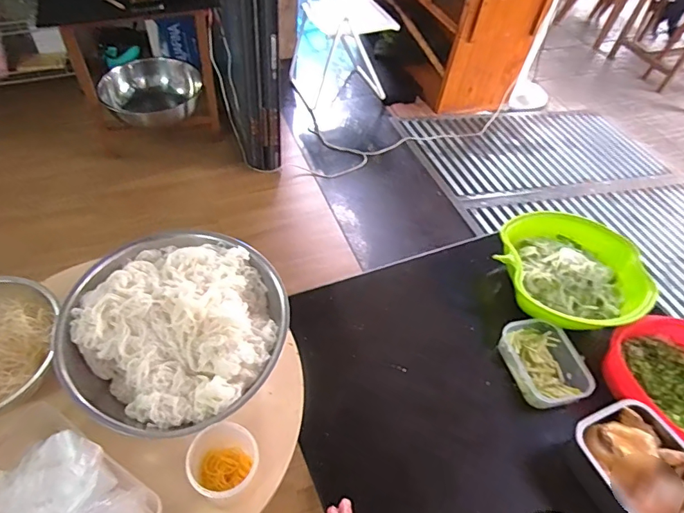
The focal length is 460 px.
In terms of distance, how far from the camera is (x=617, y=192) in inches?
90.90

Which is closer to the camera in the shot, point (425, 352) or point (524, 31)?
point (425, 352)

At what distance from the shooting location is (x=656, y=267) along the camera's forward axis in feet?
6.684

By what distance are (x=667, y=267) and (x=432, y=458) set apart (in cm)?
177.3

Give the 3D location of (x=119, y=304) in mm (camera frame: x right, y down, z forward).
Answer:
(-345, 74, 692)

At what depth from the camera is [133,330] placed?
2.246 ft

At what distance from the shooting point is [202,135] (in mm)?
1974

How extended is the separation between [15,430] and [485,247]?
0.848 metres

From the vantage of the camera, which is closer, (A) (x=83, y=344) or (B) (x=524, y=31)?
(A) (x=83, y=344)

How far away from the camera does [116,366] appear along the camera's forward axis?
68.8 centimetres

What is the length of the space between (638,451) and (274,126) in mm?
1626

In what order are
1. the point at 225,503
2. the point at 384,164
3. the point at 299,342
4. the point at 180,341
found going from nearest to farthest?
1. the point at 225,503
2. the point at 180,341
3. the point at 299,342
4. the point at 384,164

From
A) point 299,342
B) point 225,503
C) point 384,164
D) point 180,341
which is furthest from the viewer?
point 384,164

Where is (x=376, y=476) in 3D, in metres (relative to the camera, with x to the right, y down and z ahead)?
(0.053, 0.354, 0.753)

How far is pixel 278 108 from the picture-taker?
188.6 cm

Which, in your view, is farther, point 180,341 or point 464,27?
point 464,27

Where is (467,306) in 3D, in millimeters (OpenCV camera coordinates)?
(235, 95, 907)

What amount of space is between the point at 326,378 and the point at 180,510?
314mm

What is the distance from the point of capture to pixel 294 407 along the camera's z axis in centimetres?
74.7

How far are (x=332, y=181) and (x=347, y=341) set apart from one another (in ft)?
4.576

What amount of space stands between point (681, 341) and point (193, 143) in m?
1.788

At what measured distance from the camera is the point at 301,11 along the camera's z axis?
2.329 metres

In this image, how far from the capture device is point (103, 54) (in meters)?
2.059
